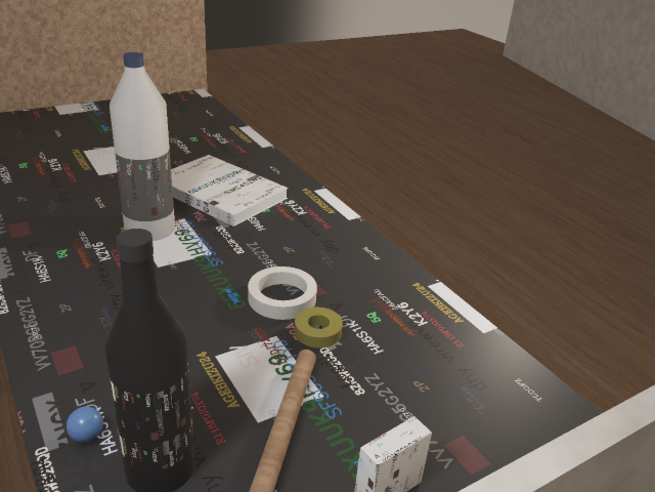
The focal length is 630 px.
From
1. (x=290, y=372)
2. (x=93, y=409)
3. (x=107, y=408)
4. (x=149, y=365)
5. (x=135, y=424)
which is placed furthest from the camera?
(x=290, y=372)

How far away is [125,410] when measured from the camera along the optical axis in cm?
61.0

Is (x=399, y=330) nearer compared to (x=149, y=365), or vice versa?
(x=149, y=365)

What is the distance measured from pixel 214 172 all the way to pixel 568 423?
0.821m

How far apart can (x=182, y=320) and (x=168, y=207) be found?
9.90 inches

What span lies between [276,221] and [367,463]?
62.1 cm

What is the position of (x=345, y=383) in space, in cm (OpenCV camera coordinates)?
(2.4, 18.3, 83.4)

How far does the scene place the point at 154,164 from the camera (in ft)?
3.374

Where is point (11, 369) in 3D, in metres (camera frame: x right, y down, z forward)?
(-0.410, 0.160, 0.816)

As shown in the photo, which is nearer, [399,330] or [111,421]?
[111,421]

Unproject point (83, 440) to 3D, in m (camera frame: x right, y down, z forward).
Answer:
(-0.276, 0.219, 0.709)

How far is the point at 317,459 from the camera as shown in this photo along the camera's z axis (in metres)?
0.727

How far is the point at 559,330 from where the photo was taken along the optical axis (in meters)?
2.424

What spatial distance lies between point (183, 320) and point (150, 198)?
0.809 ft

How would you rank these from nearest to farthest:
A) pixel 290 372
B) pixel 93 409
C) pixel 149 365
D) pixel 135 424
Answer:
pixel 149 365
pixel 135 424
pixel 93 409
pixel 290 372

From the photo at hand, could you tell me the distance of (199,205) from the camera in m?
1.198

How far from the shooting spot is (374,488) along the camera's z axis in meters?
0.644

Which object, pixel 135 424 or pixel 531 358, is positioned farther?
pixel 531 358

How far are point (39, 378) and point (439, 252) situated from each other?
222.9cm

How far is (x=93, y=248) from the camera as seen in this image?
106.7 cm

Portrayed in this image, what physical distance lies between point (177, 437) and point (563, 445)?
406 millimetres

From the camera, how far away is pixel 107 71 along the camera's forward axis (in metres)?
1.636

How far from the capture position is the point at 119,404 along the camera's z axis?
0.611 meters
